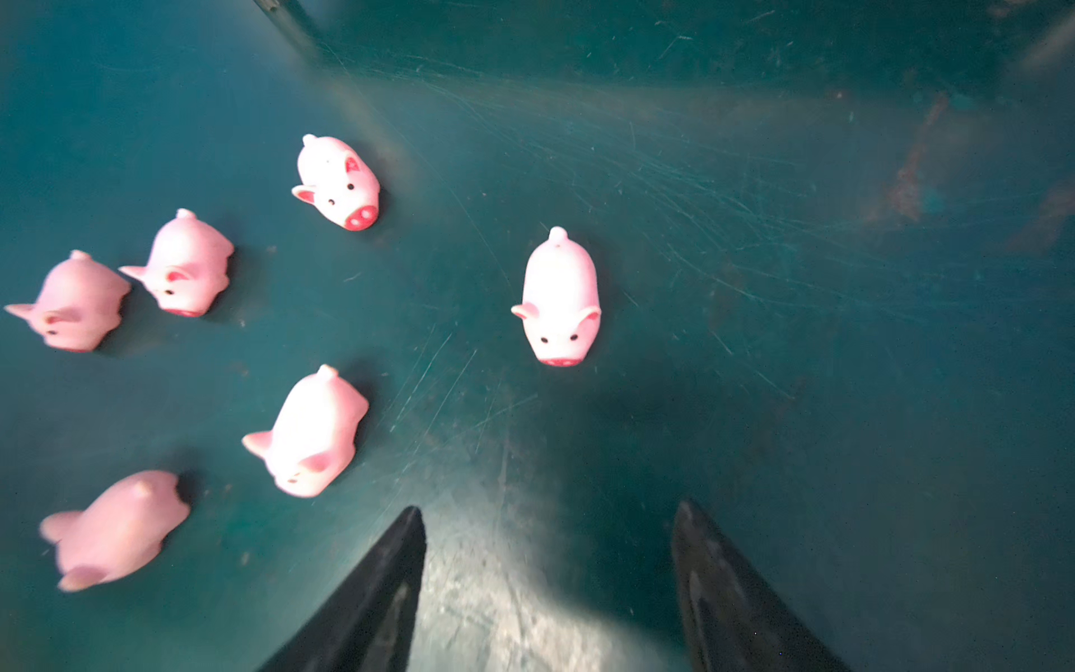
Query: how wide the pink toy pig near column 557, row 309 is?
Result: Around 31 millimeters, I'd say.
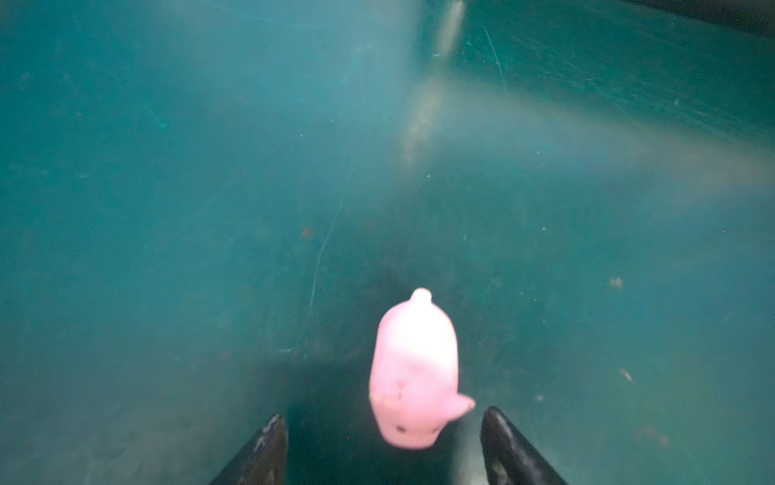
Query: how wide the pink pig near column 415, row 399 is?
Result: Around 31 millimeters, I'd say.
